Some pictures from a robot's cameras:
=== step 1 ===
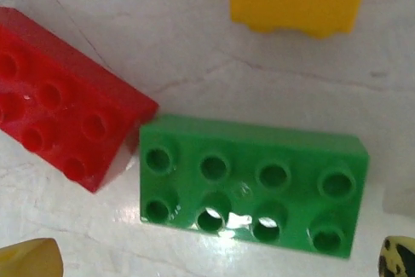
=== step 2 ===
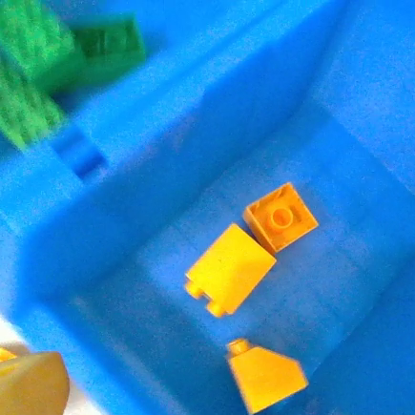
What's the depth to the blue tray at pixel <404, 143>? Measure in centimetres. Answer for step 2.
I'd estimate 22.7 centimetres.
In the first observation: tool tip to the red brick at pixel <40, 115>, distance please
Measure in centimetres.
I estimate 7.0 centimetres.
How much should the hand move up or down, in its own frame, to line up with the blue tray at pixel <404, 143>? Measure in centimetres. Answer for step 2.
Around 2.0 centimetres up, I think.
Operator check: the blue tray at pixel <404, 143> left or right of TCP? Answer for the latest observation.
Looks like right.
